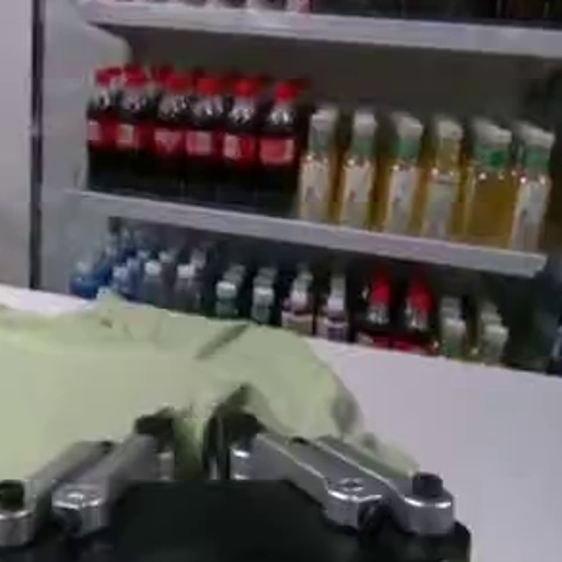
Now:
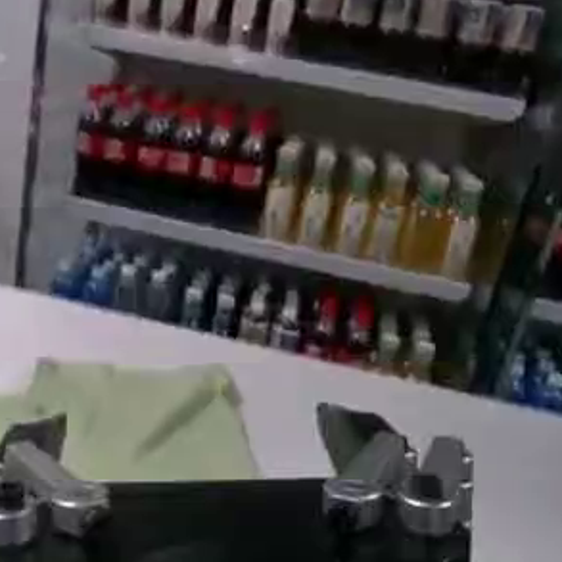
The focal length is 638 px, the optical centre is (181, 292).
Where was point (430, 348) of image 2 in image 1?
[502, 332]
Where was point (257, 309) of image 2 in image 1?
[299, 301]
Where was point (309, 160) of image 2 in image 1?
[346, 127]
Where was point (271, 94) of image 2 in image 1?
[298, 60]
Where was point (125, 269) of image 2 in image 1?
[150, 266]
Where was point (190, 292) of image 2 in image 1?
[222, 287]
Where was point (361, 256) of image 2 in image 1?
[415, 231]
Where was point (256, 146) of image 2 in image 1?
[284, 117]
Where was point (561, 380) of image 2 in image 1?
out of view
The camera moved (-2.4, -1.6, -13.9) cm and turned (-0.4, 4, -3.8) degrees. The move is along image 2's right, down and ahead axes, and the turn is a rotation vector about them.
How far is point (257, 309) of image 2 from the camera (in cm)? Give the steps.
In image 1: (299, 301)
Lens distortion: small
Corrected for the turn = (299, 301) rotated by (0.4, -4, 3.8) degrees = (253, 303)
Parallax in y = 303 − 309 = -6 px, too small to triangulate
Depth ≈ 136.8 cm
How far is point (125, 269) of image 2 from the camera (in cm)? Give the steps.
In image 1: (150, 266)
Lens distortion: small
Corrected for the turn = (150, 266) rotated by (0.4, -4, 3.8) degrees = (107, 258)
Parallax in x = 107 − 125 = -18 px
Pixels from centre = 107 − 181 = -74 px
Depth = (focal length × move right − pixels from centre × move ahead) ÷ parallax = (638 × (-2.4) − (-74) × (-13.9)) ÷ (-18) = (-1531.2 − 1028.6) ÷ (-18) = -2559.8 ÷ (-18) = 142.2 cm
